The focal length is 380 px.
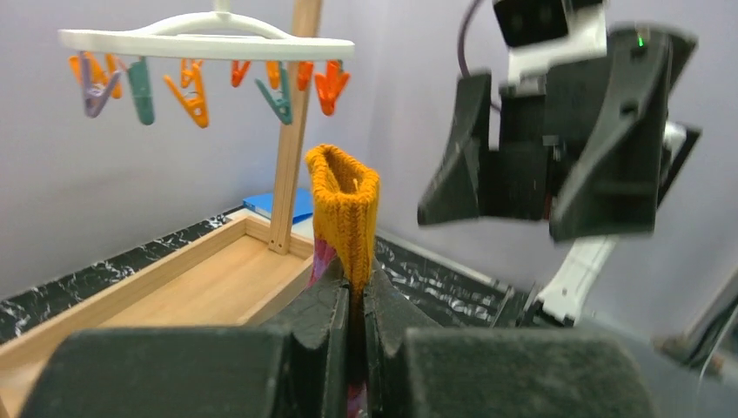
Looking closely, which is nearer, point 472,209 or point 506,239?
point 472,209

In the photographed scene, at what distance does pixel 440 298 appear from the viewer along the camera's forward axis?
80.2 centimetres

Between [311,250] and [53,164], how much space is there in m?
0.491

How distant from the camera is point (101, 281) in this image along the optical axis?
27.83 inches

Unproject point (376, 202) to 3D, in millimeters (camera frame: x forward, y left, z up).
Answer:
(112, -4, 3)

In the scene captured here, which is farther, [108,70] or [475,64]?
[475,64]

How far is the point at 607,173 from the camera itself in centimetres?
18.3

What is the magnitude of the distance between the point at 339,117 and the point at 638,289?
80.0 centimetres

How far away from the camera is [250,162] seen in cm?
102.2

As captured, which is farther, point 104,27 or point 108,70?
point 104,27

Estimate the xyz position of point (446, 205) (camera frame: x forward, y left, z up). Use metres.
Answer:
(0.219, -0.049, 0.004)

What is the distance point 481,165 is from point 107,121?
0.721 metres

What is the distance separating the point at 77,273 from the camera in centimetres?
71.6

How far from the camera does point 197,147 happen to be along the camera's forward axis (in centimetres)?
86.7

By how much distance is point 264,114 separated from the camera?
1008 millimetres

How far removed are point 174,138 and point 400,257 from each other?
580 millimetres

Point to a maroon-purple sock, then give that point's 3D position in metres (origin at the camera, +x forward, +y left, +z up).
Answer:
(343, 200), at (0.105, 0.005, 0.003)

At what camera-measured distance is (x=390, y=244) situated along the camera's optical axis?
0.963m
